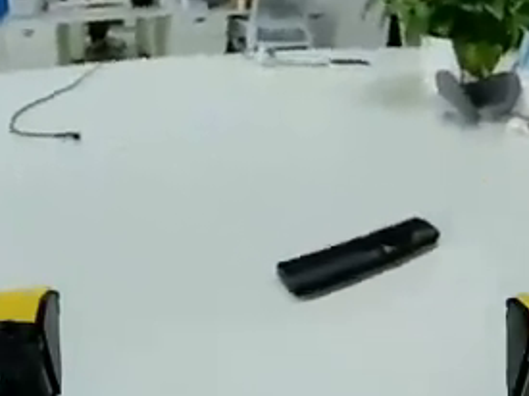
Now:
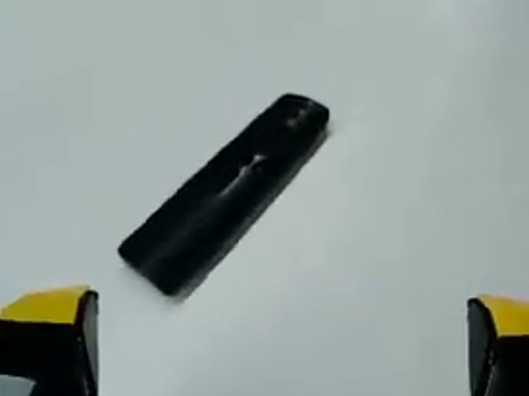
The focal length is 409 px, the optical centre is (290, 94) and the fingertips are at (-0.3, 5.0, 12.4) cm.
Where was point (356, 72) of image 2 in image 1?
[474, 216]
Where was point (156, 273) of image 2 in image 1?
[297, 282]
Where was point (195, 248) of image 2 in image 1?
[326, 281]
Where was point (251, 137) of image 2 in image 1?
[385, 234]
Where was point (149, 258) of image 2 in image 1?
[295, 273]
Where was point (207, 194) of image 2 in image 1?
[345, 255]
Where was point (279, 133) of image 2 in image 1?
[405, 238]
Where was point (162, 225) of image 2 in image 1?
[311, 261]
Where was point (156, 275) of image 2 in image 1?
[296, 282]
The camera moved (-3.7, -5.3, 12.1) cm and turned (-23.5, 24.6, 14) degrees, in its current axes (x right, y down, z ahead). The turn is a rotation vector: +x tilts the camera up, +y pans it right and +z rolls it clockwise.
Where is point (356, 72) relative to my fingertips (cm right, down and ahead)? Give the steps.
In image 1: (474, 216)
Lens distortion: too large to triangulate
Depth ≈ 31.2 cm
Right of the camera = (x - centre x) · depth / focal length = (356 - 290) · 31.2 / 409 = 5.0 cm
Down from the camera = (y - centre y) · depth / focal length = (72 - 94) · 31.2 / 409 = -1.7 cm
Offset = (right, down, depth) - fingertips = (5.0, -1.7, 31.2) - (-0.3, 5.0, 12.4) = (5.3, -6.7, 18.8) cm
Between the fingers? no
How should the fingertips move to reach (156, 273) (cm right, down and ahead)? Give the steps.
In image 1: (297, 282)
Lens distortion: noticeable, but triangulation still works here
Corrected for the turn = (297, 282) rotated by (23.5, -24.6, -14) degrees = (145, 122)
Disparity in y = 122 - 273 = -151 px
Pixels from centre = 122 - 94 = 28 px
Depth = (focal length · move down - pixels from centre · move ahead) / disparity = (409 · (-5.3) - 28 · 12.1) / (-151) = (-2167.7 - 338.8) / (-151) = -2506.5 / (-151) = 16.6 cm
Right of the camera ≈ -6.1 cm
Down from the camera ≈ 8.2 cm
Offset = (right, down, depth) - fingertips = (-6.1, 8.2, 16.6) - (-0.3, 5.0, 12.4) = (-5.8, 3.2, 4.2) cm
Between the fingers? no
